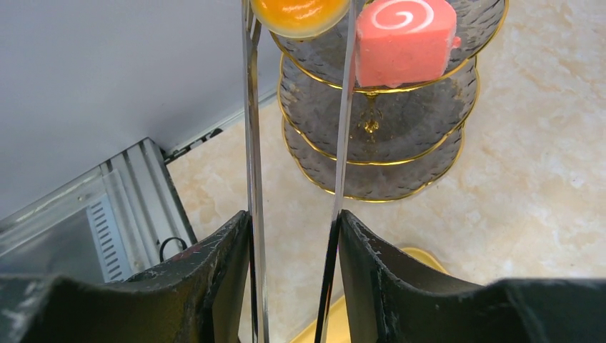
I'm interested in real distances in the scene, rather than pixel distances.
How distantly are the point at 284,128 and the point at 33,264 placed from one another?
16.42 inches

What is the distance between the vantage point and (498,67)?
446mm

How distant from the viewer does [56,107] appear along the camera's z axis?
38.4 centimetres

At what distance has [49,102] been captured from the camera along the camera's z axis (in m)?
0.376

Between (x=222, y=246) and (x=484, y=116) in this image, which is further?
(x=484, y=116)

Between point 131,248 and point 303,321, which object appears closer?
point 303,321

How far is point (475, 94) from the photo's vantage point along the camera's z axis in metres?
0.280

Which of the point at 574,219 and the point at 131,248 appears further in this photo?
the point at 131,248

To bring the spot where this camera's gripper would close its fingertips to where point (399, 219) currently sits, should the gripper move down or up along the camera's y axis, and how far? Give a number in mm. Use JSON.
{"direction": "down", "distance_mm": 37}

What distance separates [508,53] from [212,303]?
0.540 m

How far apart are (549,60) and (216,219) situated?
1.716 feet

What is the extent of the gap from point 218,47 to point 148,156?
0.202m

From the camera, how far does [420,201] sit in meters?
0.392

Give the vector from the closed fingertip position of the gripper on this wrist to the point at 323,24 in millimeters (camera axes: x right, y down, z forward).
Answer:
(15, -105, 26)

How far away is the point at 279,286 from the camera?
0.382m

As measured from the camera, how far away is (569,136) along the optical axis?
15.45 inches

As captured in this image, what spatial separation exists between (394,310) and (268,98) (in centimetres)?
47.0

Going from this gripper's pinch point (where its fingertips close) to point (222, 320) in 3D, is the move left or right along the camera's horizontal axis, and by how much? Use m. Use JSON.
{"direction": "left", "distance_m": 0.019}

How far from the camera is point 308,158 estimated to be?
0.413 metres

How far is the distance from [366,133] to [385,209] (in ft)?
0.450

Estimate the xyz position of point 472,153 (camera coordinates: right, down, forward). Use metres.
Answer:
(0.223, -0.027, 0.405)

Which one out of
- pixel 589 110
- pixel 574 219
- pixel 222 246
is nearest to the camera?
pixel 222 246

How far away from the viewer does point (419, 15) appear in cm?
17.1

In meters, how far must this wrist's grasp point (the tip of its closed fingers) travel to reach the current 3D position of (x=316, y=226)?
0.258

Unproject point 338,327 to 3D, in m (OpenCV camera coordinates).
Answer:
(0.040, 0.175, 0.350)

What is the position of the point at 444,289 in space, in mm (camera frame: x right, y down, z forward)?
(28, 23, 62)

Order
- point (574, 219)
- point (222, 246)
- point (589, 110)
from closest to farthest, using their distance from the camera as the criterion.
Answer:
point (222, 246), point (574, 219), point (589, 110)
